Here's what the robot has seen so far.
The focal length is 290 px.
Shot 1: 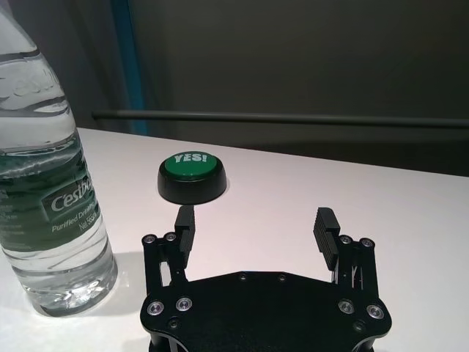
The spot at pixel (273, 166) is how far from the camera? Roughly 41.5 centimetres.
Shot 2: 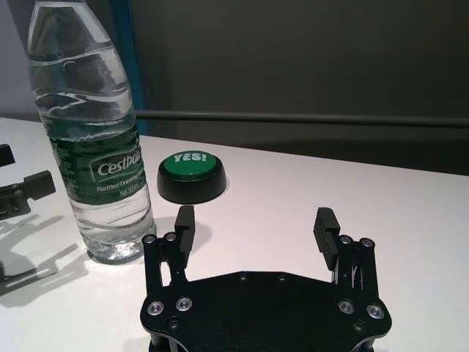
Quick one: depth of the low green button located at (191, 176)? Roughly 33.1 centimetres.
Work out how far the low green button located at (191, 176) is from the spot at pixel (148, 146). Roughly 18.8 centimetres.
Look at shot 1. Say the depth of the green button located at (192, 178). Roughly 32.9 centimetres.
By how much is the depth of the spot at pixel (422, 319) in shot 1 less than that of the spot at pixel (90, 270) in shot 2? 4.7 centimetres.
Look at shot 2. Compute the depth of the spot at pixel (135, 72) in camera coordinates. Roughly 78.0 centimetres.
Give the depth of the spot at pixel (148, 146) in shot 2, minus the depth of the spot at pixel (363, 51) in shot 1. -14.1 centimetres.
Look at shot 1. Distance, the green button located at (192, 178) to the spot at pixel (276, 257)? Roughly 13.1 centimetres.
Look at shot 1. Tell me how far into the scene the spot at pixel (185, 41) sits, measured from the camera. Roughly 71.0 centimetres.
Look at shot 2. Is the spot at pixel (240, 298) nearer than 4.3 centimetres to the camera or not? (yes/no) No.
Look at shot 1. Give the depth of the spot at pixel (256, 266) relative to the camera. Roughly 25.5 centimetres.
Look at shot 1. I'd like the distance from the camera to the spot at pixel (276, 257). Roughly 26.3 centimetres.
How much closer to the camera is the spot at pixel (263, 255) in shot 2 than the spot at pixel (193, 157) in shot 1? 9.3 centimetres.
